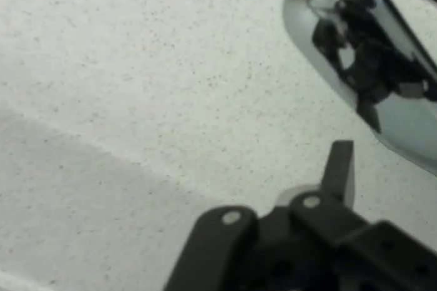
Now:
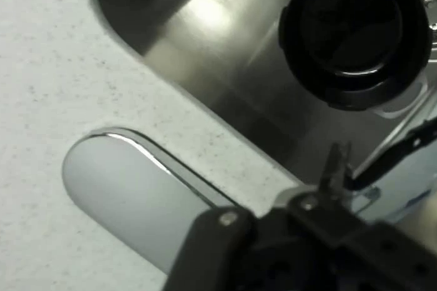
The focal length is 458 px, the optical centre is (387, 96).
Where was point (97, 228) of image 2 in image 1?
[399, 161]
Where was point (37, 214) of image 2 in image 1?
hidden
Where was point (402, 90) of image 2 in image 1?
out of view
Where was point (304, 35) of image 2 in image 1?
out of view
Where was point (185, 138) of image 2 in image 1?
out of view
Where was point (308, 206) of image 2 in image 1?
on the gripper
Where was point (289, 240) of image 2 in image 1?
on the gripper
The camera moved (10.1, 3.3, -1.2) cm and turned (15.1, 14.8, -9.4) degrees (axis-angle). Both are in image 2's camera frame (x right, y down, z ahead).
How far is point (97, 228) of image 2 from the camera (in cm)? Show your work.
In image 1: (399, 161)
Lens distortion: small
With the camera's turn undone = (399, 161) rotated by (-15.1, -14.8, 9.4) degrees = (252, 287)
Parallax in x = 252 - 97 = 155 px
Pixels from centre = 252 - 387 = -135 px
Depth = (focal length * move right - pixels from centre * move ahead) / parallax = (458 * 10.1 - (-135) * (-1.2)) / 155 = (4625.8 - 162) / 155 = 4463.8 / 155 = 28.8 cm
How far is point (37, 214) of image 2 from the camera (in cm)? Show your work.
In image 1: hidden, so can't triangulate
Depth: about 28.2 cm
